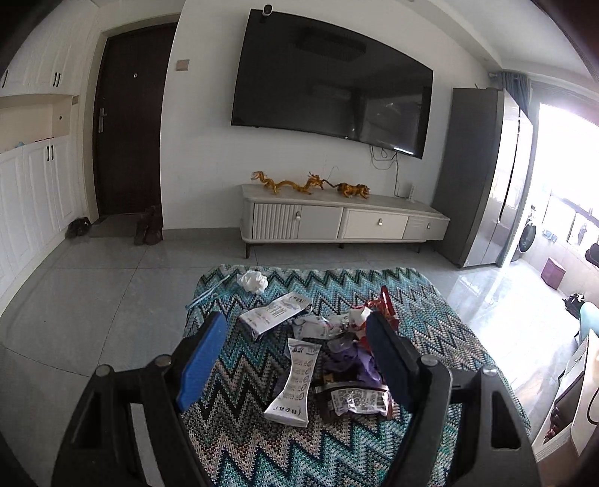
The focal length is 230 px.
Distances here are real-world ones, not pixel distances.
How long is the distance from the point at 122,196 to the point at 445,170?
3.16 m

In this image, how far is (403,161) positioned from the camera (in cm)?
171.5

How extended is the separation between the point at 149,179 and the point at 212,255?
1.10 m

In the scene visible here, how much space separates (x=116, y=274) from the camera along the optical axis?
1078mm

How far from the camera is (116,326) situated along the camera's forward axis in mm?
769

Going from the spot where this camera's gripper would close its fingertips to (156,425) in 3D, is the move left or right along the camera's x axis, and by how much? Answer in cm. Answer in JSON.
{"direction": "left", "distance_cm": 4.2}

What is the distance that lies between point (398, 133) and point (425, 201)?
2.662 ft

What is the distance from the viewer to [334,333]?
0.31 metres

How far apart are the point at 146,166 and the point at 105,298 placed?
132.1 centimetres

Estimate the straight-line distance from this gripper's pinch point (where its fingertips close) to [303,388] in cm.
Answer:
18.3

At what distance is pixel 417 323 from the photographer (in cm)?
42.7

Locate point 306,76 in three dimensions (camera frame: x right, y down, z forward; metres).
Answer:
(0.066, -1.127, 1.157)

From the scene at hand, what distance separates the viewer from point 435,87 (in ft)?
4.63

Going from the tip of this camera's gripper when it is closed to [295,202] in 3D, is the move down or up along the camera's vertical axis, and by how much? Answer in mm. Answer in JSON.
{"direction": "up", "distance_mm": 332}

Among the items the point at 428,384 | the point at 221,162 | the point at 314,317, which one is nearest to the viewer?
the point at 428,384

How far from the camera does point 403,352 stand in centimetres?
8.2

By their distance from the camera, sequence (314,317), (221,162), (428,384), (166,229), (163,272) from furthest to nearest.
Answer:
(166,229) → (221,162) → (163,272) → (314,317) → (428,384)

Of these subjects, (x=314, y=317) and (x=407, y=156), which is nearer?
(x=314, y=317)

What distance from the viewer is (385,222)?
5.308 feet

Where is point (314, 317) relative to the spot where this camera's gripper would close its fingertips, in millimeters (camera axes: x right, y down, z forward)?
(29, 70, 228)

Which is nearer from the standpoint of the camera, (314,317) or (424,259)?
(314,317)

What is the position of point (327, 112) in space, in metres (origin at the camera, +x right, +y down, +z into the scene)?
(0.204, -0.935, 1.323)

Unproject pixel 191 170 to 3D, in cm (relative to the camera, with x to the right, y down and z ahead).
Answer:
(-68.8, -53.8, 133.7)

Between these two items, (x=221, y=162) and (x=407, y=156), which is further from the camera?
(x=407, y=156)

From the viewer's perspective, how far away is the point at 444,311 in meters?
0.47

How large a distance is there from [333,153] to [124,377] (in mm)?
1676

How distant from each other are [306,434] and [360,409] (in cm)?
7.8
